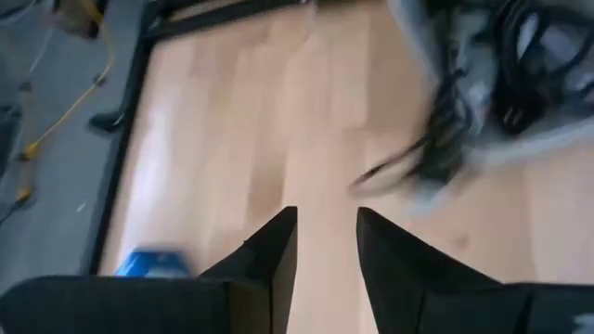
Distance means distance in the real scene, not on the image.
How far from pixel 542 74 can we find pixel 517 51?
28 mm

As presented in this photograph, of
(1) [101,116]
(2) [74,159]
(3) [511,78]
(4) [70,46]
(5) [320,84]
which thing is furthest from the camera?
(4) [70,46]

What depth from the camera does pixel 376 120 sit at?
328 millimetres

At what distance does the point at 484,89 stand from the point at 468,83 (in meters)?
0.015

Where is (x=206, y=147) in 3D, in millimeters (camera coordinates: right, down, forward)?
(-130, -31, 418)

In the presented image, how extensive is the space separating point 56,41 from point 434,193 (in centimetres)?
352.0

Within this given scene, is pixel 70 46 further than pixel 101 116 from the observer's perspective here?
Yes

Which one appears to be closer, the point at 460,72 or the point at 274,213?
the point at 460,72

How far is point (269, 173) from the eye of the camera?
14.36 inches

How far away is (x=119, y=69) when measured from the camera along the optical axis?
526 millimetres

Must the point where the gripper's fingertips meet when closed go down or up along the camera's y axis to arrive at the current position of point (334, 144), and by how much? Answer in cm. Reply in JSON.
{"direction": "up", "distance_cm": 4.8}

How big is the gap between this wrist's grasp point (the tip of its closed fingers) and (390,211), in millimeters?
205

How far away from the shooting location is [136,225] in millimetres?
430

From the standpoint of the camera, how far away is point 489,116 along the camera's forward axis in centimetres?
26.3

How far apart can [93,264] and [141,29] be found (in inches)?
15.62

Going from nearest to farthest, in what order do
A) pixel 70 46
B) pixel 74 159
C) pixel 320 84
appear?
1. pixel 320 84
2. pixel 74 159
3. pixel 70 46

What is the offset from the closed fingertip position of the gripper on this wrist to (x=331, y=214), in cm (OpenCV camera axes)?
(2.4, 2.8, 21.1)

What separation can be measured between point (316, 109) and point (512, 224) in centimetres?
22.8

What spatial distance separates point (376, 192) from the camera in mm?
307

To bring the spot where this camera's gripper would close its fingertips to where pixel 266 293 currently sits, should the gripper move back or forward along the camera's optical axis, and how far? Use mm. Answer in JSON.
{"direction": "back", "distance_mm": 52}

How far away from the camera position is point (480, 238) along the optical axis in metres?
0.260

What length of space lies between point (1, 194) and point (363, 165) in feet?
9.834

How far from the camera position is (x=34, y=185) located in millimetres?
2112

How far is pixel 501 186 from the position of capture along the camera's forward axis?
0.264 metres

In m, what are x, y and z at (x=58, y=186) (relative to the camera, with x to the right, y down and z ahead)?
(-1.623, 0.107, 2.004)

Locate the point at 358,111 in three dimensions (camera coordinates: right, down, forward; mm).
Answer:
(66, -66, 339)

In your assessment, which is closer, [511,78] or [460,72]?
[511,78]
